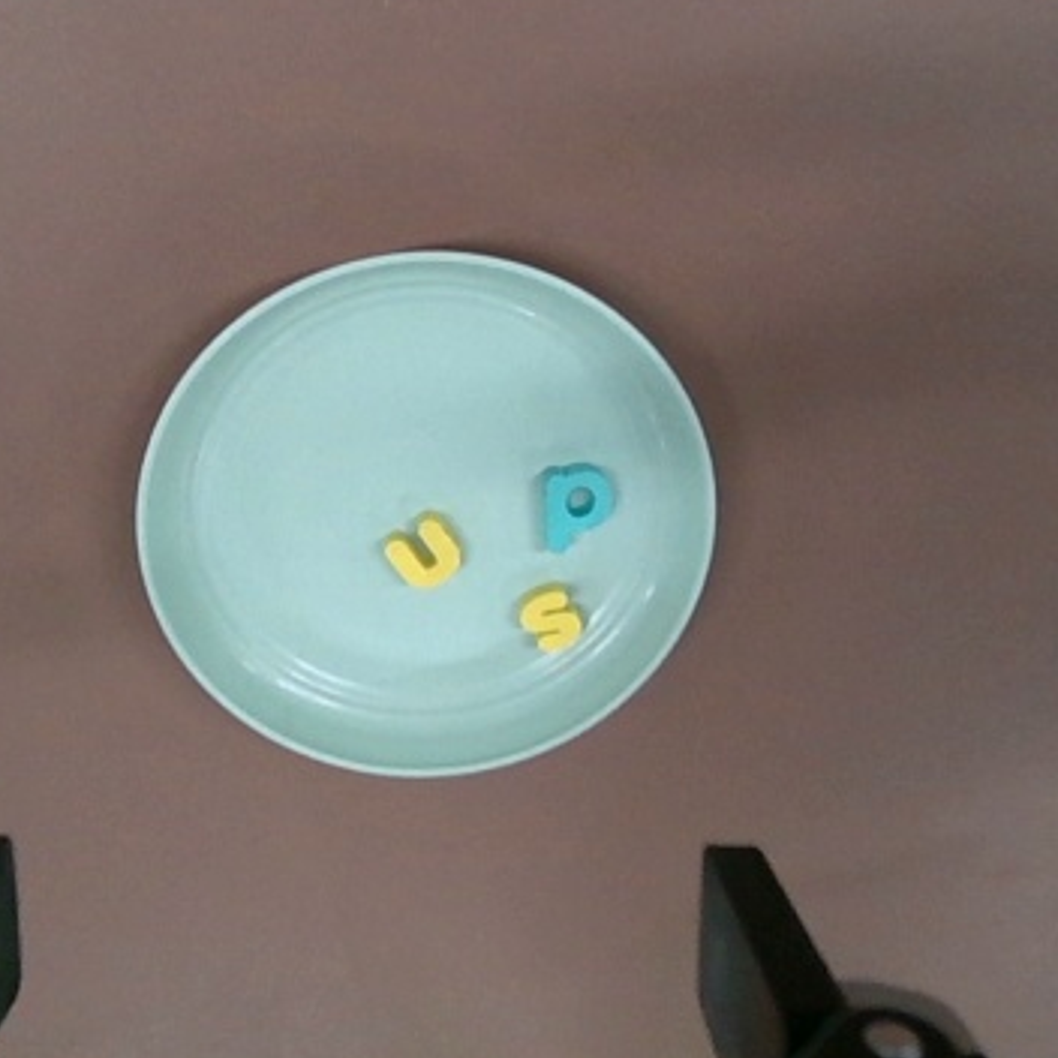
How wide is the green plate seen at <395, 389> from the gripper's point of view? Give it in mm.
196
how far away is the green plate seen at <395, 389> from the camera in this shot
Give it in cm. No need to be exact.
40
